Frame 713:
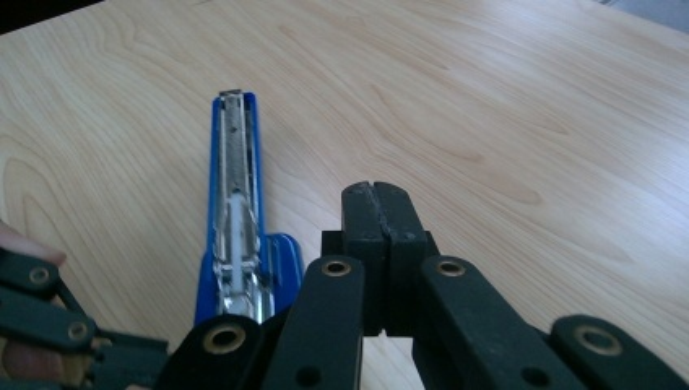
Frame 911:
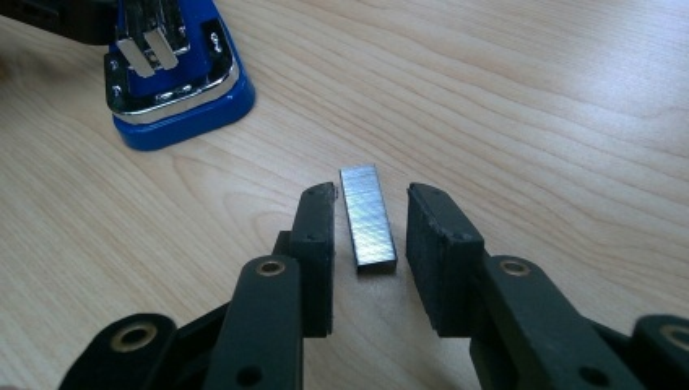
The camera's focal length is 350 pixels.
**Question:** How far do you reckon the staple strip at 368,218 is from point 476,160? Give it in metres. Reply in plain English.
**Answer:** ~0.056 meters

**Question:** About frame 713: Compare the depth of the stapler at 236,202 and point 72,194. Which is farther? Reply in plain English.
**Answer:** Looks like point 72,194.

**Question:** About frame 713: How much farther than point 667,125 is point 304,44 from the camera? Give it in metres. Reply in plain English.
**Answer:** Just about 0.067 meters.

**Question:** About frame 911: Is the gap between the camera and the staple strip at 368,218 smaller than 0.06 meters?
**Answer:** no

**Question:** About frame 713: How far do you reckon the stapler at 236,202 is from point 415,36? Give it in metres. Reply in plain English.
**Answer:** About 0.223 meters.

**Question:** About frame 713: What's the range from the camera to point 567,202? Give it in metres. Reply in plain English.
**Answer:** That's 0.198 meters.

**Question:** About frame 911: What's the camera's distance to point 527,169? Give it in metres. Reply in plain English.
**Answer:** 0.126 meters or so.

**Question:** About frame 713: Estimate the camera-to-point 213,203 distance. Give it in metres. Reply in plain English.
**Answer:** Point 213,203 sits about 0.168 meters away.

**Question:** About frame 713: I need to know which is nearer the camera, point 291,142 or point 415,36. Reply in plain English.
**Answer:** That would be point 291,142.

